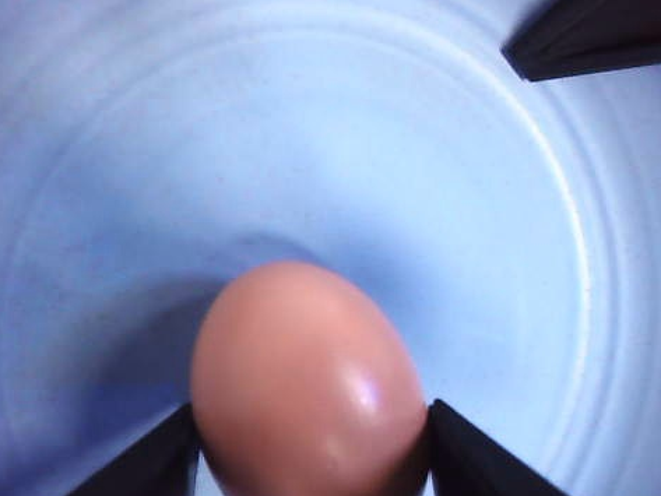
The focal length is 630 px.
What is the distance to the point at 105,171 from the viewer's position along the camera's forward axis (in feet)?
0.403

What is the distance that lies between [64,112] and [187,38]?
0.027 m

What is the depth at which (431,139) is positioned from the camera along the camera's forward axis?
0.486 feet

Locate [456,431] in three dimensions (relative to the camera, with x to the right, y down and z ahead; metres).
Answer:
(0.022, 0.032, 0.110)

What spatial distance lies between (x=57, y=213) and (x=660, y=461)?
0.510 ft

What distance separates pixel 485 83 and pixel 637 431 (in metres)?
0.097

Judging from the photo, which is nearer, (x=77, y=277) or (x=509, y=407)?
(x=77, y=277)

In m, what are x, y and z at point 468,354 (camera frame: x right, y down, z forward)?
(0.034, 0.026, 0.157)

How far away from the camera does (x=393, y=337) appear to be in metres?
0.114

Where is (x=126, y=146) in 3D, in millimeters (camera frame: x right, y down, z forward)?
(-40, -20, 124)

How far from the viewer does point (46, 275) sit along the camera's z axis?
0.395 ft

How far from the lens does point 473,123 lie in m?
0.151

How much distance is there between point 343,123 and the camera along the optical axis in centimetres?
14.0

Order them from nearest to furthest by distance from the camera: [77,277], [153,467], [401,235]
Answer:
[153,467]
[77,277]
[401,235]

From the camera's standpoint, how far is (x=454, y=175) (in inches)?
5.95

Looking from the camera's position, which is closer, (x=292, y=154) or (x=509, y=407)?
(x=292, y=154)

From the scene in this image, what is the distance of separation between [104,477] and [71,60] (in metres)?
0.071

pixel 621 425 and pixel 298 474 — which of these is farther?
pixel 621 425

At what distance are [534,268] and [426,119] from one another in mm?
48

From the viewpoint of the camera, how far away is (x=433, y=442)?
0.371 feet

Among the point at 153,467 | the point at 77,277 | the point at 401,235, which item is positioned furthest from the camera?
the point at 401,235

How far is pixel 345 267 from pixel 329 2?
5.6 cm

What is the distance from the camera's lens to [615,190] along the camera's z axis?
0.534ft
